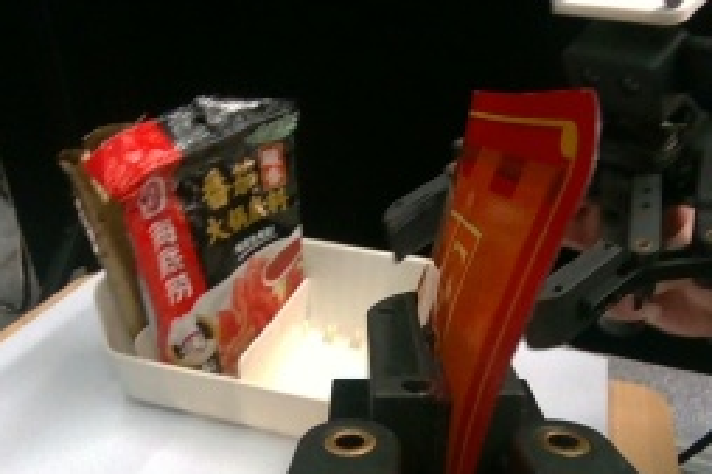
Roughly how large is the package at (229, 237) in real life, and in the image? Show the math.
Actual size ≈ 16.4 cm
Edge pixels: (178, 110), (265, 326)
Apparent size = √((265 - 178)² + (326 - 110)²) = 233 px
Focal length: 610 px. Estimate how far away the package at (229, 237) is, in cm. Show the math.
Distance from the camera = focal length · actual size / apparent size = 610 · 16.4 / 233 = 42.9 cm
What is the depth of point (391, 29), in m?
1.012
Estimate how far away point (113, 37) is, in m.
1.199
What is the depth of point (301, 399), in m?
0.401
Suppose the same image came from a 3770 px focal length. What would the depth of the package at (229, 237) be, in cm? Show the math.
Distance from the camera = focal length · actual size / apparent size = 3770 · 16.4 / 233 = 265.4 cm
